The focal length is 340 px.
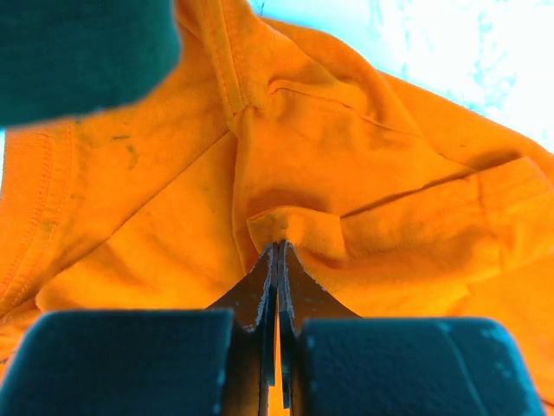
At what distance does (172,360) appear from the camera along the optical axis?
0.031m

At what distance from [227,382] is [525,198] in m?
0.182

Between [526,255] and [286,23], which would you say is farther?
[526,255]

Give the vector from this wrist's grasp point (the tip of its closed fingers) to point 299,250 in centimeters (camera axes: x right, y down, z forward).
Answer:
(1.0, 0.1, 0.9)

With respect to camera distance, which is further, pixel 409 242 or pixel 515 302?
pixel 515 302

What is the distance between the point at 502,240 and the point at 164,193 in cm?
16.5

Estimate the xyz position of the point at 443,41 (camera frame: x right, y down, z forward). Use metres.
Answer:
(0.075, -0.078, 0.156)

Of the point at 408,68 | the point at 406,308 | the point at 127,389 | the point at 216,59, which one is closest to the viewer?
the point at 127,389

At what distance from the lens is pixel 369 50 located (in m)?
0.151

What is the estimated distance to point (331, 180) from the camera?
0.156m

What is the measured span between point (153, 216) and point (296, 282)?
84 millimetres

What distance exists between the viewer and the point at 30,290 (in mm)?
148

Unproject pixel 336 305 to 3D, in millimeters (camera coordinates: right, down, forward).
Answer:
(13, 24, 84)

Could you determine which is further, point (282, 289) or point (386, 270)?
point (386, 270)

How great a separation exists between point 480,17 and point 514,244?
0.110 meters

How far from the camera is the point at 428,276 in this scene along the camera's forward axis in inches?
6.54

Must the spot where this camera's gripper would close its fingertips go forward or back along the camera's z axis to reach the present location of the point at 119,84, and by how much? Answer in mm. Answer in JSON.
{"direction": "back", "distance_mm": 25}

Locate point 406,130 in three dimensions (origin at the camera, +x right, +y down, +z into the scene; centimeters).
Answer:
(5.6, -3.6, 15.2)

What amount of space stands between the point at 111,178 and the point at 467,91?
17.1 cm

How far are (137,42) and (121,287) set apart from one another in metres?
0.103

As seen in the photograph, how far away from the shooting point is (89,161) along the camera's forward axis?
0.457 ft

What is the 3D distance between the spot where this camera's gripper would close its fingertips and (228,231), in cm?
2.6

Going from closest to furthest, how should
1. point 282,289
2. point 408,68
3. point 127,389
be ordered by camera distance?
1. point 127,389
2. point 282,289
3. point 408,68

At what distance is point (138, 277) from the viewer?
15.4 centimetres

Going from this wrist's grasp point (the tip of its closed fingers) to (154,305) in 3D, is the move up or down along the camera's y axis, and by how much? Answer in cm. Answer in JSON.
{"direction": "down", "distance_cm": 2.6}

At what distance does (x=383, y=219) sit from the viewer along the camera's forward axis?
0.536 feet

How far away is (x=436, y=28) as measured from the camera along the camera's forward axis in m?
0.153
